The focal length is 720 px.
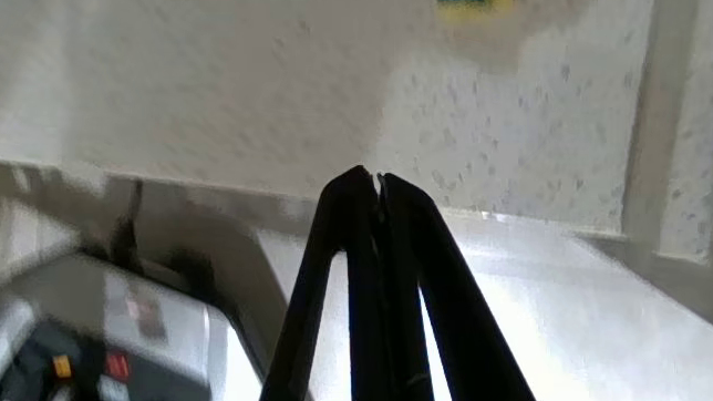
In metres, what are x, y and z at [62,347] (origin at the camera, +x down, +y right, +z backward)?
(0.232, -0.463, -1.099)

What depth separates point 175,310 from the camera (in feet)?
3.603

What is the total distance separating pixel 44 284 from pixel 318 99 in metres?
0.960

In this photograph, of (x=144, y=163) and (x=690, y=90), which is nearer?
(x=690, y=90)

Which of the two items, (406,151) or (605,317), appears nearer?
(406,151)

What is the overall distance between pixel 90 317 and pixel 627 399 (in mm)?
853

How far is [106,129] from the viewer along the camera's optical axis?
0.302 metres

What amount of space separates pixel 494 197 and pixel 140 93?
15.2 centimetres

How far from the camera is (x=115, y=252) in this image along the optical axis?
1214 mm

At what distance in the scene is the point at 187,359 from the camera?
42.85 inches

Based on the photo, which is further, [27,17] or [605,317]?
[605,317]

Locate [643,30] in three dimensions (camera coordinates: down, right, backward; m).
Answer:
(-0.063, 0.106, -0.274)

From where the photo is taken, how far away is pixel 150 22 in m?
0.297

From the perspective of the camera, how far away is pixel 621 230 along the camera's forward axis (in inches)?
11.10

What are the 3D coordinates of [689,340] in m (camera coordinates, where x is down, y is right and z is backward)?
(0.220, 0.519, -1.139)

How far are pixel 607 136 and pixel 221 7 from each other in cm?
16.1

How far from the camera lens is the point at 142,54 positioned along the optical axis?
0.298 m

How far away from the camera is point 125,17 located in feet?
0.977

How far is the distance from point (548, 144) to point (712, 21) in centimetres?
7.0

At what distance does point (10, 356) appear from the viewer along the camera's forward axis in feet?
3.606

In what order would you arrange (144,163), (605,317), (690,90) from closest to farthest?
(690,90) < (144,163) < (605,317)

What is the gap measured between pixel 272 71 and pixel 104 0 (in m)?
0.079

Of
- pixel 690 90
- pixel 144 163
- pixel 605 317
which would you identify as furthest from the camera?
pixel 605 317
